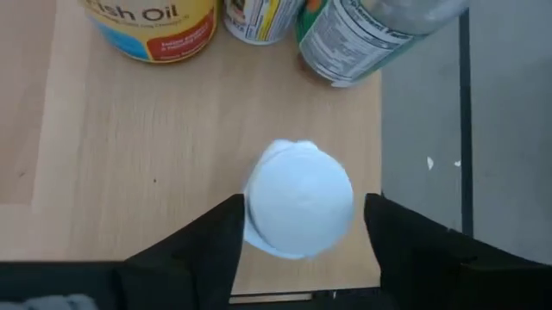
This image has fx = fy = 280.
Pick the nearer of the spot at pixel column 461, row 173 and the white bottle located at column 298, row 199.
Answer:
the white bottle located at column 298, row 199
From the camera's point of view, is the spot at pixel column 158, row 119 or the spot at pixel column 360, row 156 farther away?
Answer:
My answer is the spot at pixel column 360, row 156.
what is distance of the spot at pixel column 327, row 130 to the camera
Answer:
Roughly 19.7 centimeters.
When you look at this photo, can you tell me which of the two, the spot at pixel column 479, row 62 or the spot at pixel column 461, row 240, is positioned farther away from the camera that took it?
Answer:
It would be the spot at pixel column 479, row 62.
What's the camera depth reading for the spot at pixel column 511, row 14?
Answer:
164.3 centimeters from the camera.
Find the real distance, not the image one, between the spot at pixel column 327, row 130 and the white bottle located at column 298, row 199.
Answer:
10.7 centimeters
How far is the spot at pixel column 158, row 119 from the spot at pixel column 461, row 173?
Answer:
Around 166.9 centimeters, point to point.
